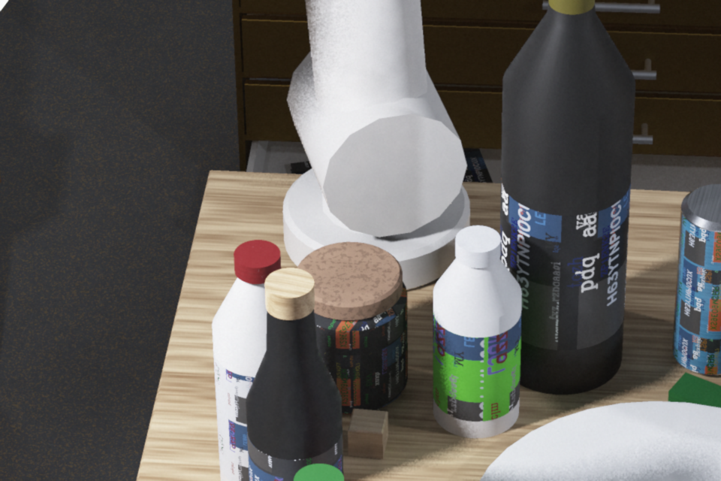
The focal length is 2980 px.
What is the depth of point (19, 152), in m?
3.93
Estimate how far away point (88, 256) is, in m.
3.75
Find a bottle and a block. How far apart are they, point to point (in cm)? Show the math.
Bottle: at (568, 198), depth ≈ 198.3 cm
Block: at (695, 391), depth ≈ 206.5 cm
Gap across the image ≈ 16.3 cm
Depth gap = 206.5 - 198.3 = 8.2 cm
Distance = √(gap across the image² + depth gap²) = √(16.3² + 8.2²) = 18.2 cm
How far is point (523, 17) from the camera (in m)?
3.62
